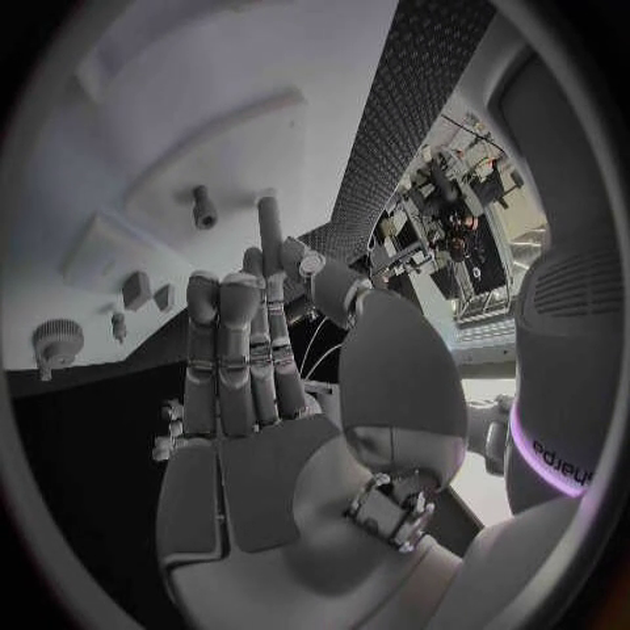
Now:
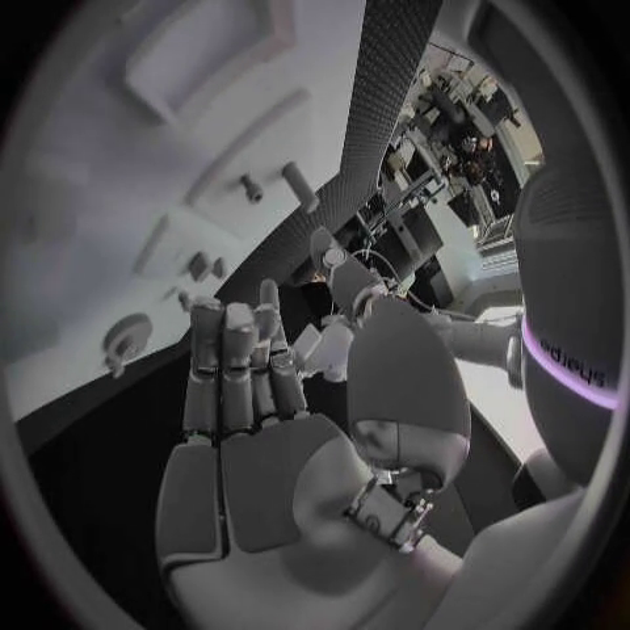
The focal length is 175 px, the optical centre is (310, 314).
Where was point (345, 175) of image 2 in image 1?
[336, 225]
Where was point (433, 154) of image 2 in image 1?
[423, 227]
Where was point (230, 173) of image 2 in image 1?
[182, 178]
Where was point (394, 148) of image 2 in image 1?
[388, 215]
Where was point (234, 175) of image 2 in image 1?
[187, 182]
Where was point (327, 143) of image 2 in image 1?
[320, 180]
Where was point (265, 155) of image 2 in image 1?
[232, 167]
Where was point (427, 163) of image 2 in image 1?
[416, 234]
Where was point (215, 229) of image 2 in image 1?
[162, 248]
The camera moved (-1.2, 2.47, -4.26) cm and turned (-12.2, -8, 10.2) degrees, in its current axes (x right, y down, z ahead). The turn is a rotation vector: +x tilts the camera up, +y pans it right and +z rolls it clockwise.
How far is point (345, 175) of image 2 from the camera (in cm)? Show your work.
In image 1: (336, 225)
Lens distortion: too large to triangulate
Estimated depth ≈ 27.8 cm
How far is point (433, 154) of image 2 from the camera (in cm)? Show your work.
In image 1: (423, 227)
Lens distortion: too large to triangulate
Estimated depth ≈ 184.4 cm
